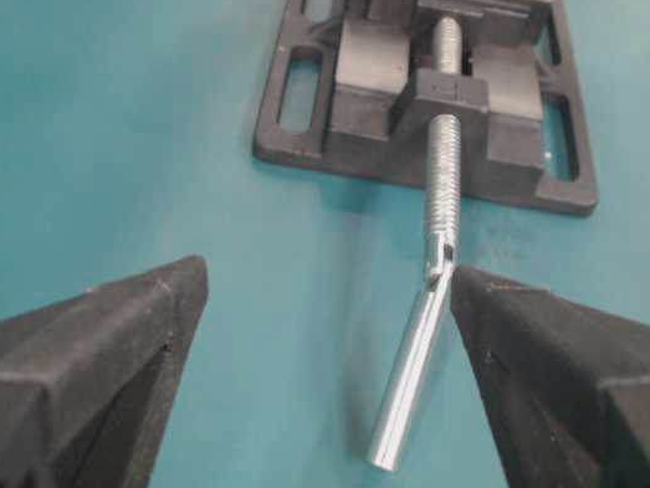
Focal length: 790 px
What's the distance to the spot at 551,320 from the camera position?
Roughly 12 centimetres.
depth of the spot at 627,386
Roughly 9 centimetres.
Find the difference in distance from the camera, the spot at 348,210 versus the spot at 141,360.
Roughly 23 centimetres.
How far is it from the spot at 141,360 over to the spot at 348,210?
Roughly 24 centimetres.
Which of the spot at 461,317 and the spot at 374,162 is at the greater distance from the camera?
The spot at 374,162.
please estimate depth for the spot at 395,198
Roughly 37 centimetres.
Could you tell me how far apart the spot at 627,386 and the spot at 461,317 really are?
Roughly 7 centimetres.
